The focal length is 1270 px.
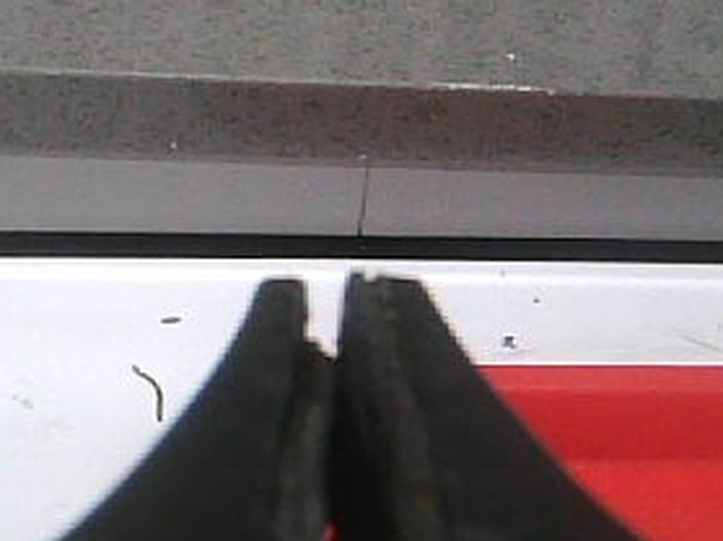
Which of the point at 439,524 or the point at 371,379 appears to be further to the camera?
the point at 371,379

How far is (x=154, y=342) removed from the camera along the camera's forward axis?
542mm

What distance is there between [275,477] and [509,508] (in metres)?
0.015

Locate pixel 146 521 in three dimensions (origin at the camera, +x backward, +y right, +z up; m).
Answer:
(-0.080, -0.013, -0.015)

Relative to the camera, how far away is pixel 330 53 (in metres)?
0.568

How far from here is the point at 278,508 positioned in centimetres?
8.2

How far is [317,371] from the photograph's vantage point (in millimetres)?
110

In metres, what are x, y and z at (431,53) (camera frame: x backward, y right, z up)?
(-0.578, 0.032, 0.100)

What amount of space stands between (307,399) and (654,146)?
503 millimetres

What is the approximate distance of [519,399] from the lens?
491 mm

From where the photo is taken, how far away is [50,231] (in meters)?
0.585

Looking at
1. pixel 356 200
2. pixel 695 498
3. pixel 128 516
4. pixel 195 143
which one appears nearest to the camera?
pixel 128 516

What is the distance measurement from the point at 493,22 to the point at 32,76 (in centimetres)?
22.4

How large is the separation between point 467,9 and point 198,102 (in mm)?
159

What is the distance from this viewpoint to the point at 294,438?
9.5 cm

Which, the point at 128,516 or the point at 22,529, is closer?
the point at 128,516

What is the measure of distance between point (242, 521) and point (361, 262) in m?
0.522

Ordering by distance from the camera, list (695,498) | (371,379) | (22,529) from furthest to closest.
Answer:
(695,498) → (22,529) → (371,379)

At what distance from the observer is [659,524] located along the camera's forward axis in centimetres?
48.3

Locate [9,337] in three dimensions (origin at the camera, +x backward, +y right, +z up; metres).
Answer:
(-0.535, -0.146, -0.027)

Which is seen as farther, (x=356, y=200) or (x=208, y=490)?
(x=356, y=200)

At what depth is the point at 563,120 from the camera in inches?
22.35

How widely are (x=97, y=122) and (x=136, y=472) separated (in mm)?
472
